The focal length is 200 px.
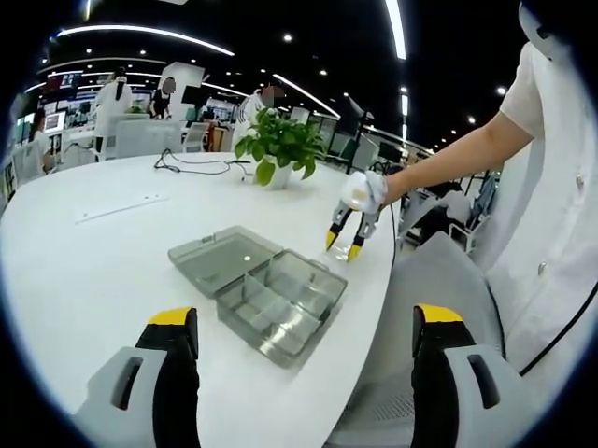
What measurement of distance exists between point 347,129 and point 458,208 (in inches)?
71.28

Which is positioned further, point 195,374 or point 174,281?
point 174,281

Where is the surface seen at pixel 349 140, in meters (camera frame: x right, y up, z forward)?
(0.524, 0.934, 2.042)

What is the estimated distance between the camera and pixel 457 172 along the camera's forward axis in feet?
1.008

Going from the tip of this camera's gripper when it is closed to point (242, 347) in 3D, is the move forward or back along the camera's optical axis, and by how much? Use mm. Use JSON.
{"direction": "forward", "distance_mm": 74}

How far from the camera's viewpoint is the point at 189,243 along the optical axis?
279mm

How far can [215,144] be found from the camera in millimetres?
4156

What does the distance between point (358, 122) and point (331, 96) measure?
3497 mm

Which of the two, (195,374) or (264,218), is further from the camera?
(264,218)

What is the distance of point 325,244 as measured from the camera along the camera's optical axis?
0.477 m

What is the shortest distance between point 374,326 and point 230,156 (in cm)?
122.7

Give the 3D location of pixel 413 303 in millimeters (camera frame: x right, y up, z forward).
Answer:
(187, -137, 278)

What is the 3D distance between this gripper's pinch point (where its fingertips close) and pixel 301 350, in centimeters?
8.7

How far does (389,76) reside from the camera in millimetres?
2915

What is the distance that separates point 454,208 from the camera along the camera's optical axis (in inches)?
81.65

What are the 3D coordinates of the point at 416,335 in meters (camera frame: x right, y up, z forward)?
(0.060, -0.060, 0.080)

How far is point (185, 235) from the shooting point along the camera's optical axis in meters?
0.340

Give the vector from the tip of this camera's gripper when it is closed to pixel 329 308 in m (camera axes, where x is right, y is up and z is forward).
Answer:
(0.030, -0.051, 0.118)

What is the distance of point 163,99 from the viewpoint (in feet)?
7.936

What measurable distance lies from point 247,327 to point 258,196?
51.3cm

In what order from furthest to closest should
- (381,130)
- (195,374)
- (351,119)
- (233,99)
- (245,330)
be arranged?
(381,130) → (233,99) → (351,119) → (245,330) → (195,374)

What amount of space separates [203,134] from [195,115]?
39.12 inches

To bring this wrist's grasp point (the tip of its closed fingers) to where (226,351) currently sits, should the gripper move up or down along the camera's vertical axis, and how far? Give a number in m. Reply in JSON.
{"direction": "down", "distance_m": 0.088}

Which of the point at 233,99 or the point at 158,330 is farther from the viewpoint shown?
the point at 233,99

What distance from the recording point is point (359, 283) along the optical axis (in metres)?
0.369

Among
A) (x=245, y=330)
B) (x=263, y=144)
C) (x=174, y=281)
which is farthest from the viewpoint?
(x=263, y=144)

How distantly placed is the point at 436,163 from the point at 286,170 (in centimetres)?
55.4
